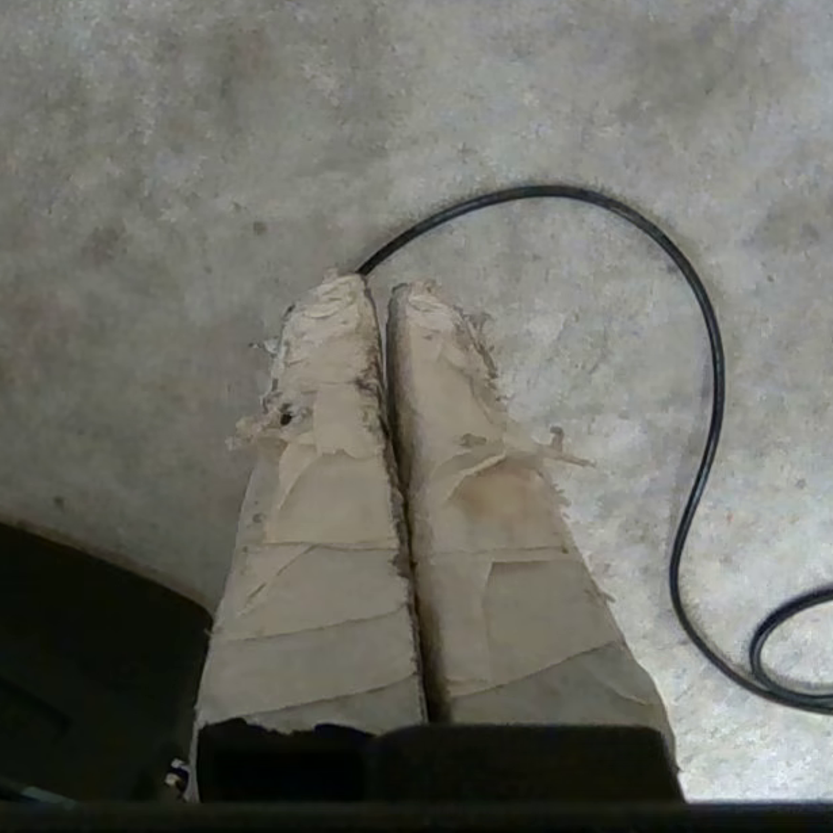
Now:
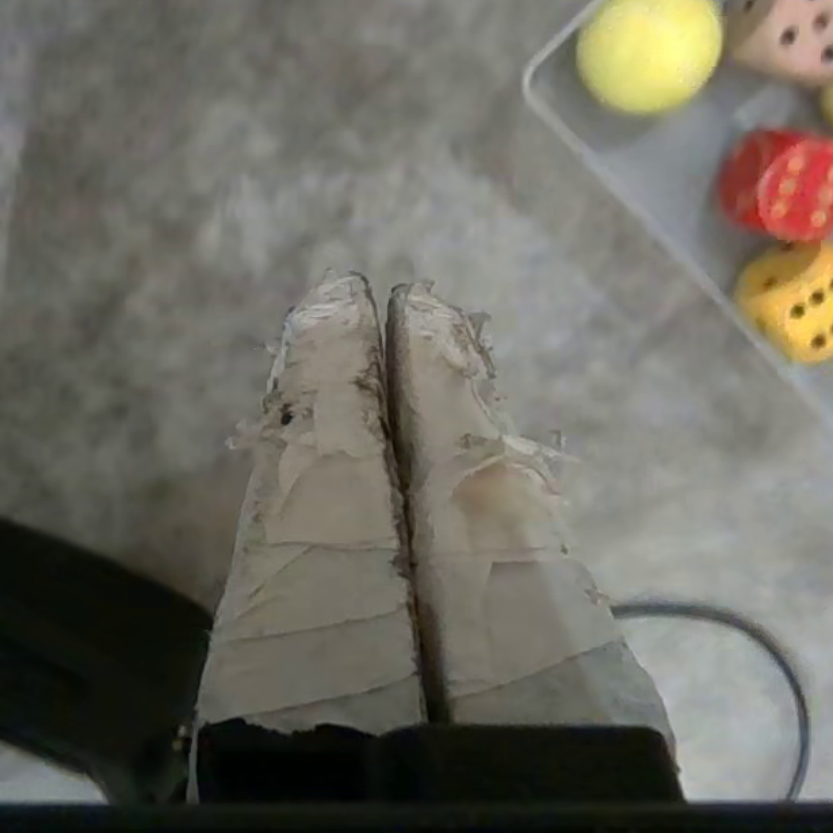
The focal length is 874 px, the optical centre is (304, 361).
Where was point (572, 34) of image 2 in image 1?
out of view
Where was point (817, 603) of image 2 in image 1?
[680, 123]
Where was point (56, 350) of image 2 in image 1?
out of view
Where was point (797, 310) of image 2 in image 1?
out of view
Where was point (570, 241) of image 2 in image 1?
out of view
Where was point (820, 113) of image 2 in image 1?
out of view
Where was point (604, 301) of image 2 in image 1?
out of view
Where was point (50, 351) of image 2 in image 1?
out of view
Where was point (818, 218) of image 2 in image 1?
out of view
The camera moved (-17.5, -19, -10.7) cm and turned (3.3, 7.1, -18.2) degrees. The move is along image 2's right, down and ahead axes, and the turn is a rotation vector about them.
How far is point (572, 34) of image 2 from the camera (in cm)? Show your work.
In image 1: out of view, so can't triangulate
Estimated depth ≈ 44.0 cm
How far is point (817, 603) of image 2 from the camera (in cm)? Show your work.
In image 1: (680, 123)
Lens distortion: small
Corrected for the turn = (680, 123) rotated by (-3.3, -7.1, 18.2) degrees = (600, 290)
Parallax in y = 290 − 603 = -313 px
Pixels from centre = 290 − 361 = -71 px
Depth = (focal length × move down − pixels from centre × move ahead) ÷ parallax = (874 × (-19) − (-71) × (-10.7)) ÷ (-313) = (-16606 − 759.7) ÷ (-313) = -17365.7 ÷ (-313) = 55.5 cm
